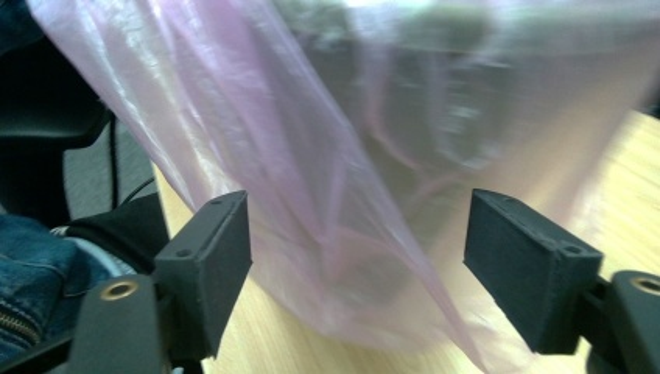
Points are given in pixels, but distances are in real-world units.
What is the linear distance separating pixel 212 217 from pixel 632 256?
343mm

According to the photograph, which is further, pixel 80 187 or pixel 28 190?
pixel 80 187

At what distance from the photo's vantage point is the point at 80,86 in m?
0.394

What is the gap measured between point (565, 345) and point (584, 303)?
0.012 metres

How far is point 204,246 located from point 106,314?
21 millimetres

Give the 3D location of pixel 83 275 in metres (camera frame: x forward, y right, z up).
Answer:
(0.266, -0.195, -0.070)

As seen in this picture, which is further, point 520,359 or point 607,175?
point 607,175

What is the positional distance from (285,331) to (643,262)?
0.291 metres

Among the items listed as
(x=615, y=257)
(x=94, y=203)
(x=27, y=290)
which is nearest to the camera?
(x=27, y=290)

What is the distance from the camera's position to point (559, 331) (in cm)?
7.2

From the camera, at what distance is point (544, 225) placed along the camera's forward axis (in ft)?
0.263

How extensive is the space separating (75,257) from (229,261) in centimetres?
25.9

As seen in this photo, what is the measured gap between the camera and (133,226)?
1.129 feet

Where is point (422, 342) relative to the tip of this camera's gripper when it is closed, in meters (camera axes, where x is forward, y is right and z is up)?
(0.100, 0.050, -0.091)

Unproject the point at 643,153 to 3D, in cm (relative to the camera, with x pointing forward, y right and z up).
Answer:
(38.7, 36.2, 3.8)

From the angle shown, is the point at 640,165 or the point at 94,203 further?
the point at 94,203

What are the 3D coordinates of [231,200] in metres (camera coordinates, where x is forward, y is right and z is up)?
(0.096, -0.028, -0.004)

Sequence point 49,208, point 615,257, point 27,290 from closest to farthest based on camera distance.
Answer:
1. point 27,290
2. point 615,257
3. point 49,208

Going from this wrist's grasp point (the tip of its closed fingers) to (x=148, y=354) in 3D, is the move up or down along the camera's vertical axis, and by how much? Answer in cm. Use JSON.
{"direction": "down", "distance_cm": 1.7}

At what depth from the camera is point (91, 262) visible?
28.7 centimetres

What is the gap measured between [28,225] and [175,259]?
314 millimetres

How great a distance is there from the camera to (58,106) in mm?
364

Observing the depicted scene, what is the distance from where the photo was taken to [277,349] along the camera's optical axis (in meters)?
0.210

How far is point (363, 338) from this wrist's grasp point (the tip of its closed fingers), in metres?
0.134

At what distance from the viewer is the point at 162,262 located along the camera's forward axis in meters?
0.067

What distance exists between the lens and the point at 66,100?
1.223 ft

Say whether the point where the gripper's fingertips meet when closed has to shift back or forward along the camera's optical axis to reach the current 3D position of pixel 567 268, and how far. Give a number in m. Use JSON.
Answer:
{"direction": "back", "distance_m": 0.045}
